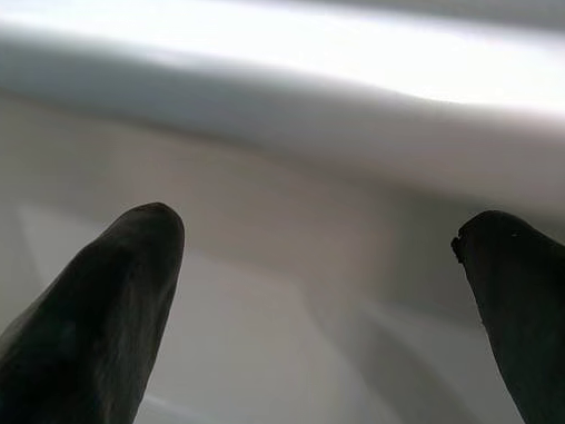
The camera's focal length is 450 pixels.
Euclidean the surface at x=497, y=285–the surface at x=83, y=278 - 71 mm
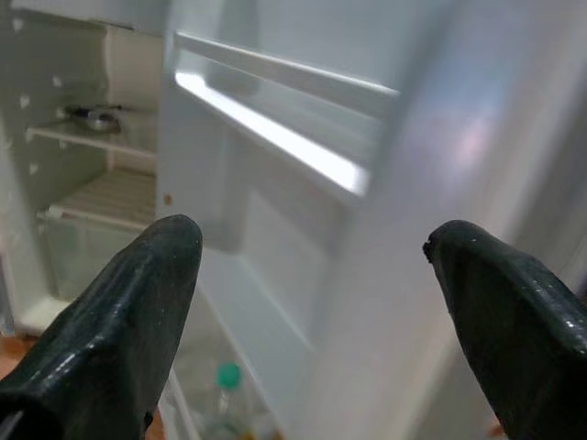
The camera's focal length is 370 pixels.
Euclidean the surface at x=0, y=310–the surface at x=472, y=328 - 884 mm
